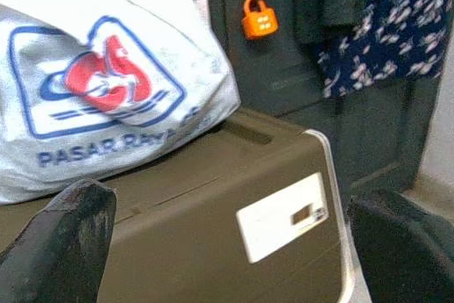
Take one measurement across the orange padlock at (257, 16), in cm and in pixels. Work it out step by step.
Physical size ≈ 7.0 cm
Edge pixels: (242, 21), (274, 11)
Size in the image = √((274 − 242)² + (21 − 11)²) = 34 px
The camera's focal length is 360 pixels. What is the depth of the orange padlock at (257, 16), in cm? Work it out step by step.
Distance = focal length × physical size ÷ size in the image = 360 × 7.0 ÷ 34 = 74.1 cm
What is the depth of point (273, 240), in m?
0.333
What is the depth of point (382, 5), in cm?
85.0
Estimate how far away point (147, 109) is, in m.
0.332
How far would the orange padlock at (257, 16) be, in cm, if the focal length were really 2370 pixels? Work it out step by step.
Distance = focal length × physical size ÷ size in the image = 2370 × 7.0 ÷ 34 = 487.9 cm
